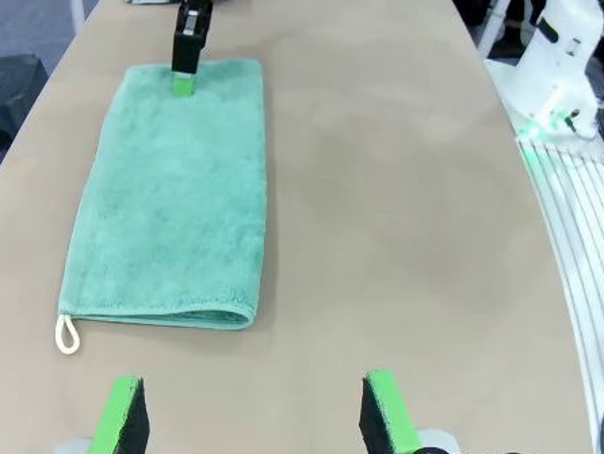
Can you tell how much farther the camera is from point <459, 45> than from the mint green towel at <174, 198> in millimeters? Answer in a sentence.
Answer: Relative to the camera, point <459, 45> is deeper than the mint green towel at <174, 198> by 267 millimetres.
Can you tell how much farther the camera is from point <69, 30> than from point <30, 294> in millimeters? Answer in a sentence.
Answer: Relative to the camera, point <69, 30> is deeper than point <30, 294> by 1751 millimetres.
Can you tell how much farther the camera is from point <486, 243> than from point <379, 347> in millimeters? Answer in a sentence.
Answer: Relative to the camera, point <486, 243> is deeper than point <379, 347> by 85 millimetres.
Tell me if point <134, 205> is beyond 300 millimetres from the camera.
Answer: yes
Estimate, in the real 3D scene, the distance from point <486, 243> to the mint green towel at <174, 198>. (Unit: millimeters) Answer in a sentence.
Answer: The mint green towel at <174, 198> lies at a distance from point <486, 243> of about 314 millimetres.
